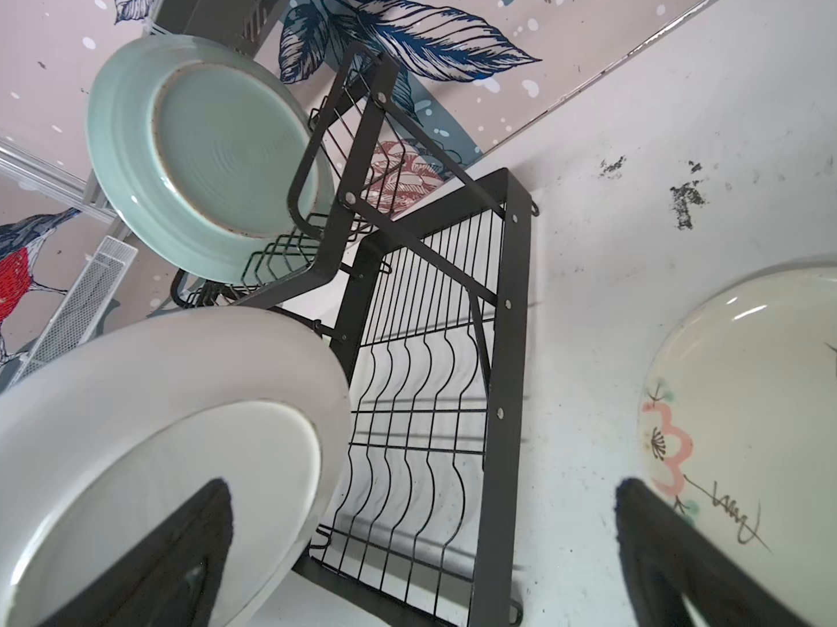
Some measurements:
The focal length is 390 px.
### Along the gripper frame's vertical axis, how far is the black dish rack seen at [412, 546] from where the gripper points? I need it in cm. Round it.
down by 31 centimetres

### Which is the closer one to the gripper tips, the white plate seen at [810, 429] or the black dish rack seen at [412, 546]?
the white plate

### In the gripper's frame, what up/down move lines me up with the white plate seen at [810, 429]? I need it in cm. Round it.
down by 9 centimetres

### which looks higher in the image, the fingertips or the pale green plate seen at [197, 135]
the pale green plate seen at [197, 135]

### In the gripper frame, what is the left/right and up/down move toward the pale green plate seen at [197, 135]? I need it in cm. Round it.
left by 17 centimetres / up by 5 centimetres

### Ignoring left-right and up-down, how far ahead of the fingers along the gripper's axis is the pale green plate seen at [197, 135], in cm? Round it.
24 centimetres

